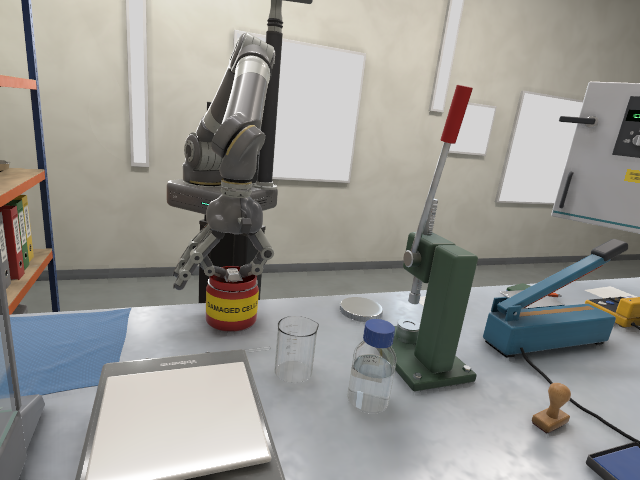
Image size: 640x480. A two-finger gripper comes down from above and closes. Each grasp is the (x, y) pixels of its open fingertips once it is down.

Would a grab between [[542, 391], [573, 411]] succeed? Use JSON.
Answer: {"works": true}

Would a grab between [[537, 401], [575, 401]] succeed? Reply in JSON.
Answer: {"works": true}

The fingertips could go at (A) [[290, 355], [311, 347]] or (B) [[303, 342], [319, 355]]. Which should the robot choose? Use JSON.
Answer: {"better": "B", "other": "finger_hits_object"}

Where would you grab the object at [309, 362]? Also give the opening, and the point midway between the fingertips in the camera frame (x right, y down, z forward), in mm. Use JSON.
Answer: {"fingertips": [[273, 348], [319, 350]], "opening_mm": 78, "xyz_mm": [-40, 188, 681]}

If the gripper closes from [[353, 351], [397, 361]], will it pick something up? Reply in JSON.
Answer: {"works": false, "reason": "slips"}

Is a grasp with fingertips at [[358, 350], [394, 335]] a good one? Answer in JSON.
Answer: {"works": true}

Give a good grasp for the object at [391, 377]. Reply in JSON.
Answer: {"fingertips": [[355, 341], [398, 350]]}

